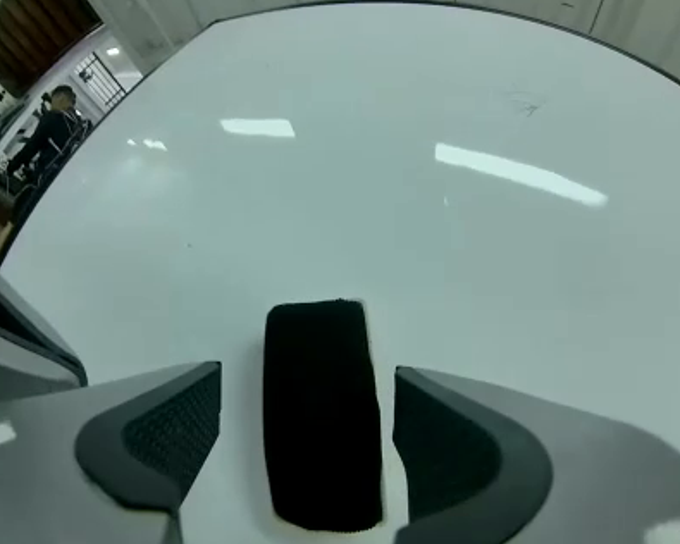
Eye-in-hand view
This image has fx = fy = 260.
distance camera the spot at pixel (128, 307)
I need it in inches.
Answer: 7.9 in, roughly.
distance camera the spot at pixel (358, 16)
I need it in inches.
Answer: 12.4 in, roughly.
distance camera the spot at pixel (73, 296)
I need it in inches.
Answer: 8.7 in, roughly.
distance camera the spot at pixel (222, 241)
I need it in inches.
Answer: 8.1 in, roughly.
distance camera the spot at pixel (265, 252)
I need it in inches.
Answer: 7.7 in, roughly.
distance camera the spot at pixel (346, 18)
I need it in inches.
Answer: 12.6 in, roughly.
